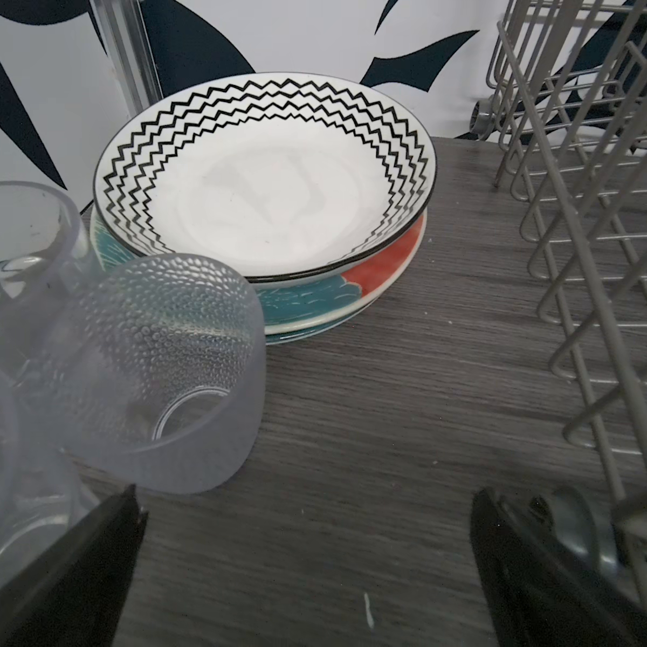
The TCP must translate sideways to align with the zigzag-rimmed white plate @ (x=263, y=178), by 25 mm to the left.
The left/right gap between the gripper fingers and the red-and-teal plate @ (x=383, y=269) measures 42 mm to the right.
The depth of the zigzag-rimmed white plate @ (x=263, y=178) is 267 mm.
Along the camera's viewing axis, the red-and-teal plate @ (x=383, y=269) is 180 mm out.
